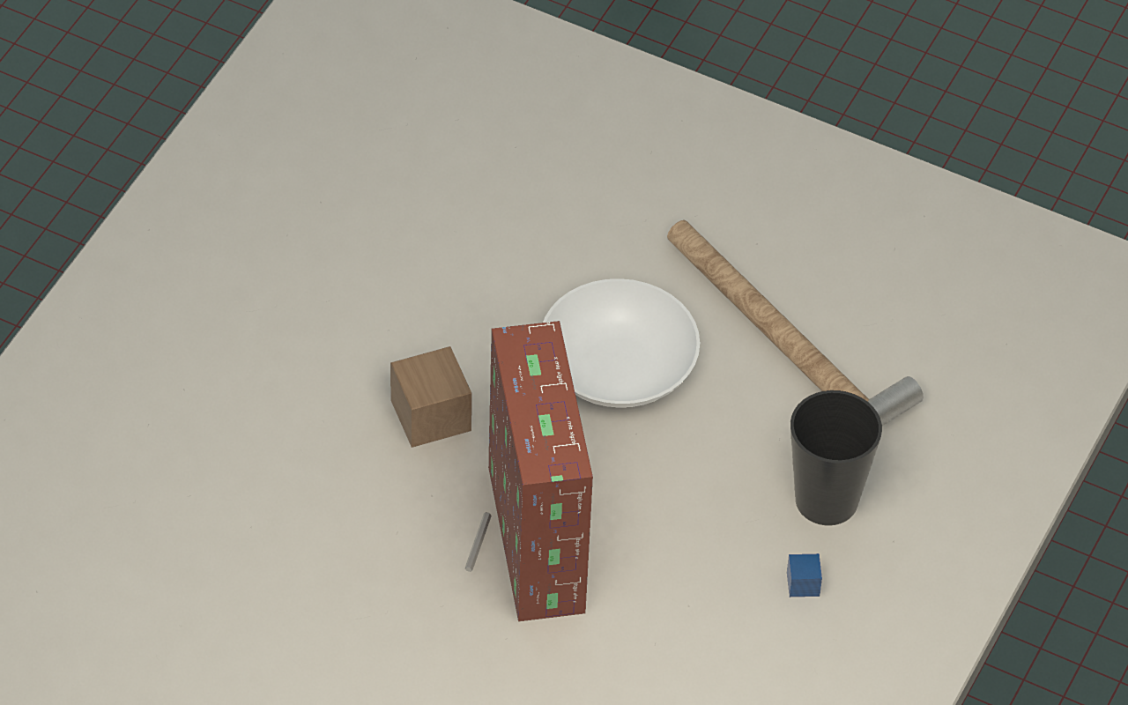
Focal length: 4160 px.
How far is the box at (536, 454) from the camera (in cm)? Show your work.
Physical span ~ 26.2 cm
Opposite edges: (512, 326), (568, 615)
Span in pixels = sqrt((568 - 512)**2 + (615 - 326)**2) = 294 px
Depth = focal length * physical span / span in pixels = 4160 * 26.2 / 294 = 370.7 cm
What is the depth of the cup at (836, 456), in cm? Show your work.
Physical span ~ 12.3 cm
Opposite edges: (836, 390), (836, 524)
Span in pixels = 524 - 390 = 134 px
Depth = focal length * physical span / span in pixels = 4160 * 12.3 / 134 = 381.9 cm
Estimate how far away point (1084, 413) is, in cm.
380.8
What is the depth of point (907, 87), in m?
5.168
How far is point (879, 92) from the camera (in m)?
5.161
